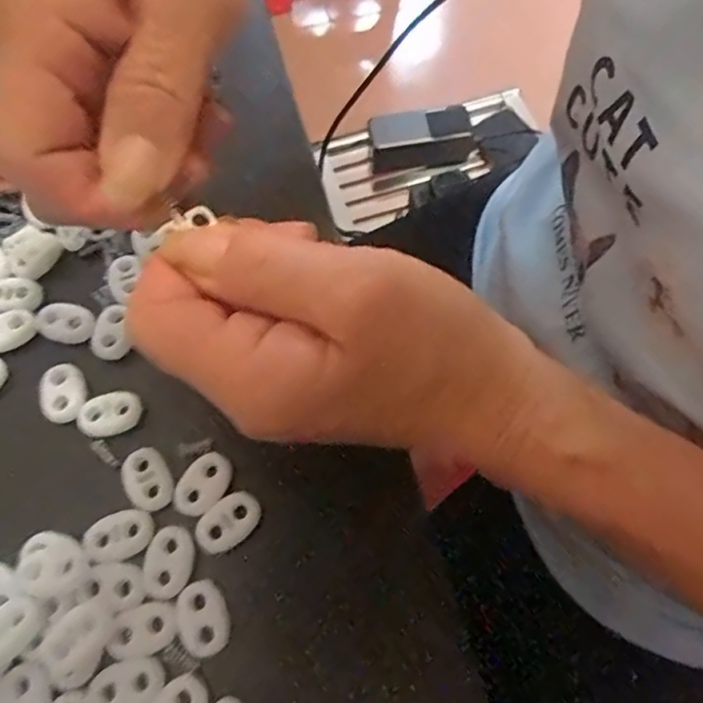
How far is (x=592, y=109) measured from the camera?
22.9cm

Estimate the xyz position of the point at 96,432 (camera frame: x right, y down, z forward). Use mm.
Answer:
(-93, 30, 224)

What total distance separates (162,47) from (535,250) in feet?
0.725

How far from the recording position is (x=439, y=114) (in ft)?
2.638

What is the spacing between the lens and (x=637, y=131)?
8.07 inches

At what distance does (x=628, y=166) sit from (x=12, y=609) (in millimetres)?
250

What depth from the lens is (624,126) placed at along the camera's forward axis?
0.211 metres

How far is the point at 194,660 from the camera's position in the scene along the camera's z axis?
7.63 inches

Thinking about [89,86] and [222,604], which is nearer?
[89,86]

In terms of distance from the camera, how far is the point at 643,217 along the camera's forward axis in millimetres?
213

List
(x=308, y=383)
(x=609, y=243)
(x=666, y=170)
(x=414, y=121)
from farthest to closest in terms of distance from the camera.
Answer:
(x=414, y=121) → (x=609, y=243) → (x=666, y=170) → (x=308, y=383)

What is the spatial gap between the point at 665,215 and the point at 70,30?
0.602 ft

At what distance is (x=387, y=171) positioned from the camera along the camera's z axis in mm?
789

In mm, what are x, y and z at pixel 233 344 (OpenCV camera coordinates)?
(-31, -2, 160)

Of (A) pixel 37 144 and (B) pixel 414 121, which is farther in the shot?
(B) pixel 414 121

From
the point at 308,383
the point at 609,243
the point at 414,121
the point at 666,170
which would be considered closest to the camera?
the point at 308,383

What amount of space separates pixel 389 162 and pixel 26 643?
69.9 centimetres

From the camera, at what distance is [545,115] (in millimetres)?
867

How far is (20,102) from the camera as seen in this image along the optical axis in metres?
0.160

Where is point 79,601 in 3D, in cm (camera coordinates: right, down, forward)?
(-8.7, 8.0, 19.7)

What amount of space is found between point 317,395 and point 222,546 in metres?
0.077

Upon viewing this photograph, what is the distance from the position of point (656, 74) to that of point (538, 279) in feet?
0.437

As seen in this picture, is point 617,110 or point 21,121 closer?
point 21,121
